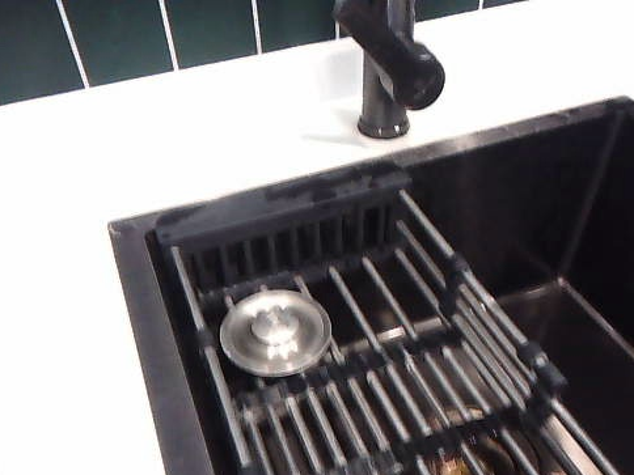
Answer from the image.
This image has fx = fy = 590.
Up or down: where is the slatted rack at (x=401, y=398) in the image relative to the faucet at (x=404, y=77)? Down
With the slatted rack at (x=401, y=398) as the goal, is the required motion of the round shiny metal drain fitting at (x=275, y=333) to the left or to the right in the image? Right
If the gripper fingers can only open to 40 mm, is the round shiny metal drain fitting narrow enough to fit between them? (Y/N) N
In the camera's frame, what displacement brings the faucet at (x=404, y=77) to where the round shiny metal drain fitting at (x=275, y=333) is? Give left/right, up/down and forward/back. Left by 97 mm / down by 192 mm / forward by 4 mm
